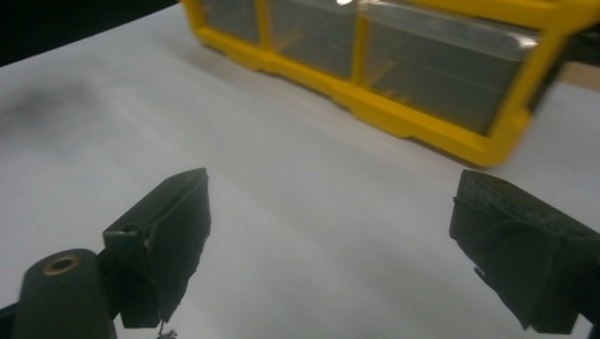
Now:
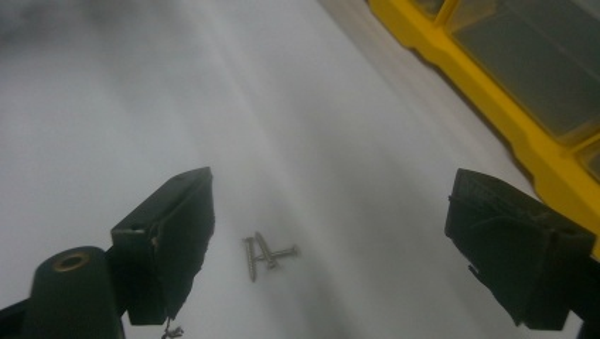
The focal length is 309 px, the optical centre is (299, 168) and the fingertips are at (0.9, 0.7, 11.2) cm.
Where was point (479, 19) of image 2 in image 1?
[291, 41]
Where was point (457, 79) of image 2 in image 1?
[290, 75]
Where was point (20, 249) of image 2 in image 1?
out of view
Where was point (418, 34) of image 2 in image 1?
[256, 58]
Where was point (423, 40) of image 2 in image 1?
[260, 59]
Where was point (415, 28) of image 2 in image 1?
[253, 56]
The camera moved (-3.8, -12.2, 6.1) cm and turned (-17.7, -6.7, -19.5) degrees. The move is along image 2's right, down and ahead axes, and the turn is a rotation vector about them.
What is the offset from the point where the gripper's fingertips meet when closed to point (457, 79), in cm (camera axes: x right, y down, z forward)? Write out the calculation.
In image 1: (290, 75)
Lens distortion: small
With the camera's turn undone = (290, 75) rotated by (17.7, 6.7, 19.5) degrees = (382, -34)
Disparity in y = -34 − 79 = -113 px
Pixels from centre = -34 − 168 = -202 px
Depth = (focal length × move down − pixels from centre × move ahead) ÷ disparity = (309 × (-12.2) − (-202) × 6.1) ÷ (-113) = (-3769.8 − (-1232.2)) ÷ (-113) = -2537.6 ÷ (-113) = 22.5 cm
Right of the camera ≈ 11.6 cm
Down from the camera ≈ -6.6 cm
From the fingertips = (right, down, depth) − fingertips = (11.6, -6.6, 22.5) − (0.9, 0.7, 11.2) = (10.7, -7.3, 11.3) cm
Between the fingers? no
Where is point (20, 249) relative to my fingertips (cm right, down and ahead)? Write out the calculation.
In image 1: out of view, so can't triangulate
Estimated depth ≈ 17.3 cm
Right of the camera ≈ -15.8 cm
Down from the camera ≈ 4.6 cm
From the fingertips = (right, down, depth) − fingertips = (-15.8, 4.6, 17.3) − (0.9, 0.7, 11.2) = (-16.7, 3.9, 6.1) cm
Between the fingers? no
